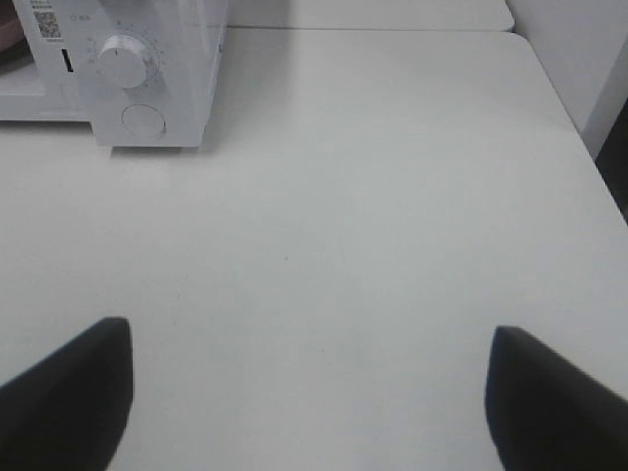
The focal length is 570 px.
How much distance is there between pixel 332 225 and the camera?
0.475m

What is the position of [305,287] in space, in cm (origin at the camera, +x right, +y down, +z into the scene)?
(-0.6, 3.9, 43.3)

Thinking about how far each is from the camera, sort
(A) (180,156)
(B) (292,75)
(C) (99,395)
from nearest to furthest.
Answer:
(C) (99,395), (A) (180,156), (B) (292,75)

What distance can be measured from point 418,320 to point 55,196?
0.320 meters

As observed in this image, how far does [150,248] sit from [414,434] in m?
0.242

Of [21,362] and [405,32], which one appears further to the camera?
[405,32]

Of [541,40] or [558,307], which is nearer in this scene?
[558,307]

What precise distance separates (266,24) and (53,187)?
332mm

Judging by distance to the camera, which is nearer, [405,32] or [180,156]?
[180,156]

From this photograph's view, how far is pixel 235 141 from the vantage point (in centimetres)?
54.5

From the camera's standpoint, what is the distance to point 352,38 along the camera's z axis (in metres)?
0.671

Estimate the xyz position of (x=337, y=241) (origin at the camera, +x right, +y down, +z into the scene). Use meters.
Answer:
(0.019, 0.005, 0.464)

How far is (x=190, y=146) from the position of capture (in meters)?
0.514

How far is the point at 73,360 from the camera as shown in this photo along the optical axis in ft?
0.313

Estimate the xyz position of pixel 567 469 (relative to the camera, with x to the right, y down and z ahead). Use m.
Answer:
(0.040, 0.037, 0.093)

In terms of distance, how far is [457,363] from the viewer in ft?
1.291

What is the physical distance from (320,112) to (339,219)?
14.8cm

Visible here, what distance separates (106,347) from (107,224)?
1.291ft

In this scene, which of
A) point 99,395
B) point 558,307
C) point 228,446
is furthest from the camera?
point 558,307

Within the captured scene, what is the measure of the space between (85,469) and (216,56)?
0.536 m

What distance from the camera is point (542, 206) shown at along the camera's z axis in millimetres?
494

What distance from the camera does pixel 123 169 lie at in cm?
51.6

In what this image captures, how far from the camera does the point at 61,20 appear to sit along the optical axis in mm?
422
